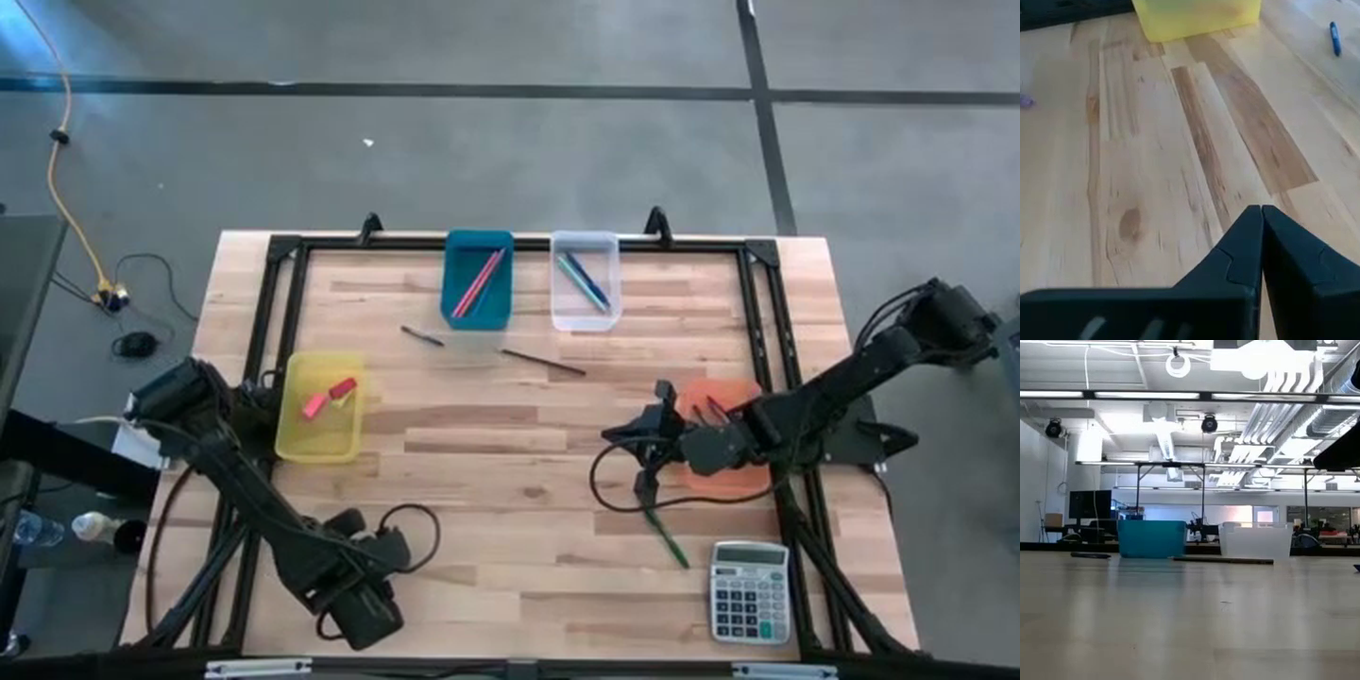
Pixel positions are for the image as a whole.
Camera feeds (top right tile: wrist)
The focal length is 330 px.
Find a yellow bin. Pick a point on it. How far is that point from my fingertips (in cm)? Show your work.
Where the fingertips would meet: at (1265, 218), depth ≈ 10.9 cm
Yellow bin: at (1196, 3), depth ≈ 44.0 cm
Forward = object depth - fingertip depth = 44.0 - 10.9 = 33.1 cm
Right of the fingertips ≈ -5.9 cm
Down from the fingertips ≈ -23.2 cm
Total distance = √(forward² + right² + down²) = √(33.1² + (-5.9)² + (-23.2)²) = 40.8 cm
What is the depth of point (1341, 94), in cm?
34.9
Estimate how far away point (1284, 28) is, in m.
0.47
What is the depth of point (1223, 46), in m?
0.44
